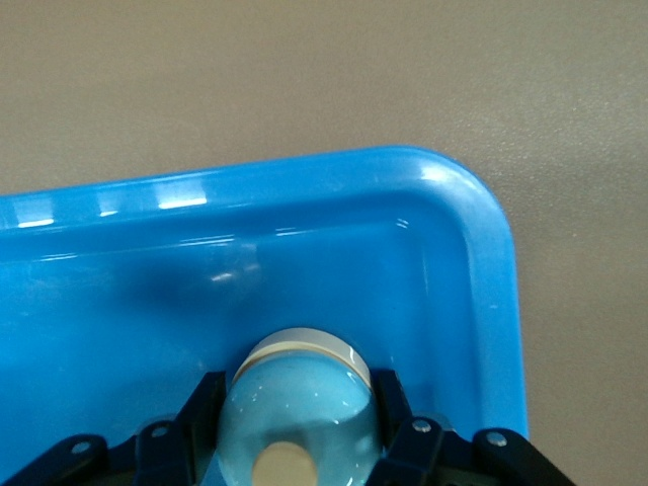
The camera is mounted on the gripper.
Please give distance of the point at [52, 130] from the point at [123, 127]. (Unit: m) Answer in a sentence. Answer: The segment joining the point at [52, 130] and the point at [123, 127] has a length of 0.032 meters.
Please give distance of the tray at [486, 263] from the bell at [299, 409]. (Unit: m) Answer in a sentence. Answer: The segment joining the tray at [486, 263] and the bell at [299, 409] has a length of 0.073 meters.
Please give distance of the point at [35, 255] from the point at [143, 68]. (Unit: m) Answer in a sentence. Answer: The segment joining the point at [35, 255] and the point at [143, 68] has a length of 0.089 meters.
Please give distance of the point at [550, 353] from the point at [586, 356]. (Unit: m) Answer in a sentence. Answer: The segment joining the point at [550, 353] and the point at [586, 356] has a length of 0.014 meters.
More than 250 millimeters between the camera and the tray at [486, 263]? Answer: No.
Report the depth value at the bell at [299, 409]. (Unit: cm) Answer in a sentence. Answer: Looking through the camera, the bell at [299, 409] is about 12.0 centimeters away.
